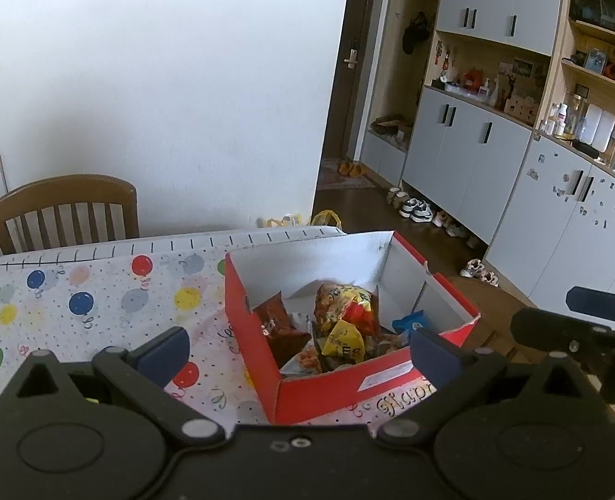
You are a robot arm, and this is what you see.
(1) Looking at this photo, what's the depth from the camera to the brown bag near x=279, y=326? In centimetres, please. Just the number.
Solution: 41.0
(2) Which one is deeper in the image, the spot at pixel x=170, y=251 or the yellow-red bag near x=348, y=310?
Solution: spot at pixel x=170, y=251
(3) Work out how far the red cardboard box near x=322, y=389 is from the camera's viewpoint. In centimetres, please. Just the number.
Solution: 32.1
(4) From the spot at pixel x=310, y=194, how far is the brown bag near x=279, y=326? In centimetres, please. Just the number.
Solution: 112.7
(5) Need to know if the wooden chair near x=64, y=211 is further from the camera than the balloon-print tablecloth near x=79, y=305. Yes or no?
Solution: Yes
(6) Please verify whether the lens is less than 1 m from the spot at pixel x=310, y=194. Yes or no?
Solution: No
